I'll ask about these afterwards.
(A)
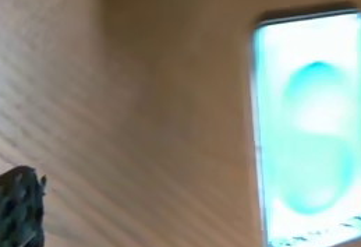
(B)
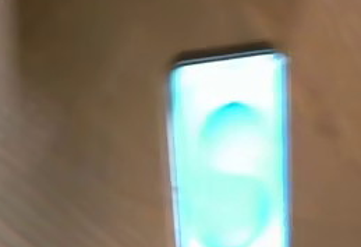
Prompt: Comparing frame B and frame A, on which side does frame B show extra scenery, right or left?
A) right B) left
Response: A

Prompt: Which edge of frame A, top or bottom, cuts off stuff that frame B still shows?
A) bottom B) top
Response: B

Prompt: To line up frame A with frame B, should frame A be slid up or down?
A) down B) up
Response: A

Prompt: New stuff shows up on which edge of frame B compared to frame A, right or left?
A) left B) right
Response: B

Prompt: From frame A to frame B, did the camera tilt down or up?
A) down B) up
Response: B

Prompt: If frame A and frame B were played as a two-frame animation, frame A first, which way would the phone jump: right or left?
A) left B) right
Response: A

